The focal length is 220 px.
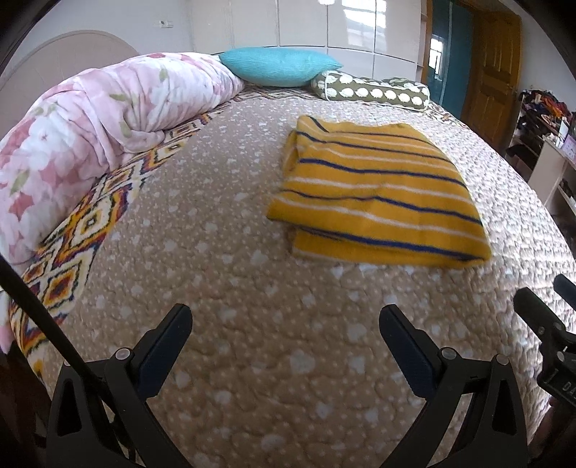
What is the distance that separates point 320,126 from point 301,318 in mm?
257

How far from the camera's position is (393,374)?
121 millimetres

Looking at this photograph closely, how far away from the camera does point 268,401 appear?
11.4 centimetres

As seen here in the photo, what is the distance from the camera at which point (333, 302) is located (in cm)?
16.4

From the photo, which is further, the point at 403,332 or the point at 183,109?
the point at 183,109

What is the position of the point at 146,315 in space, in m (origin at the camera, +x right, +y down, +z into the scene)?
(-0.118, 0.062, 0.154)

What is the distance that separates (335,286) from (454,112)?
3.656 meters

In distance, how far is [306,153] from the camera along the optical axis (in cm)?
21.1

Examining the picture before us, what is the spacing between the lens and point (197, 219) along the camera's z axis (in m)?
0.233

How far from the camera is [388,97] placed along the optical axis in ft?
1.917

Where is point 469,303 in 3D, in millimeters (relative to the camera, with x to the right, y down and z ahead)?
(169, 57, 146)

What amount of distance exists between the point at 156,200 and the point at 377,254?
0.276m

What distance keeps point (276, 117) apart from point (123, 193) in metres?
0.373

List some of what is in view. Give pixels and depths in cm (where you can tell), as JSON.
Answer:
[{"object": "rolled pink floral duvet", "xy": [108, 108]}, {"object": "turquoise pillow", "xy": [279, 67], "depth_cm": 58.4}, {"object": "yellow striped garment", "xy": [374, 194], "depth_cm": 18.3}, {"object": "bed", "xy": [252, 360], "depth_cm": 13.5}]

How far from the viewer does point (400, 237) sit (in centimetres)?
16.5

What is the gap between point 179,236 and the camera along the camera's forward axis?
217mm

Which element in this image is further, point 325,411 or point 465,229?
point 465,229
